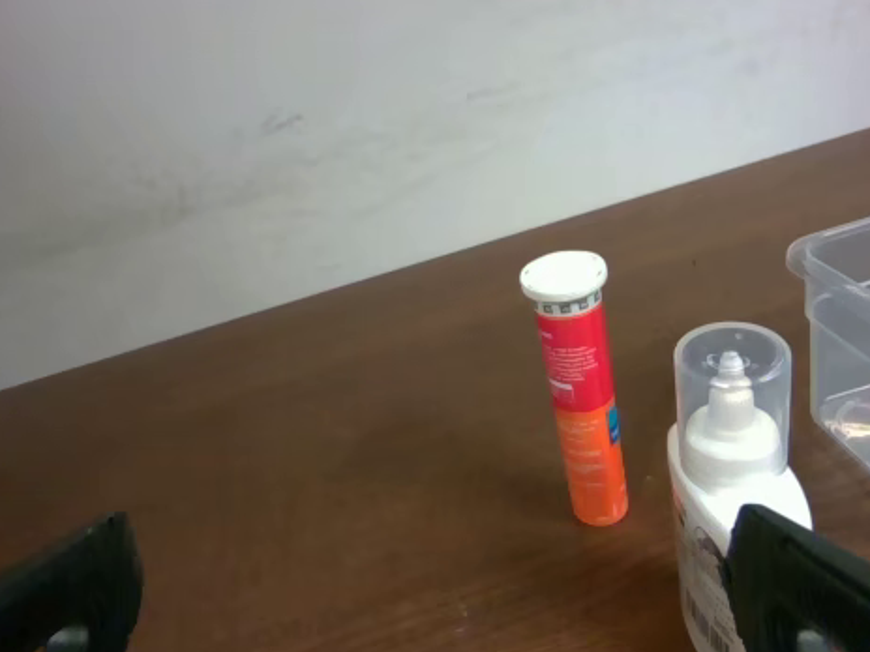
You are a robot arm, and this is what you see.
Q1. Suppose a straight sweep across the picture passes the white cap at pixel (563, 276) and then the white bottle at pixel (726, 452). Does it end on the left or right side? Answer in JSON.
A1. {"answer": "right"}

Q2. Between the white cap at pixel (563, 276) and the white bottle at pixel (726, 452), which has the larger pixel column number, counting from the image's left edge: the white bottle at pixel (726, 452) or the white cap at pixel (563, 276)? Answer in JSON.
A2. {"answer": "the white bottle"}

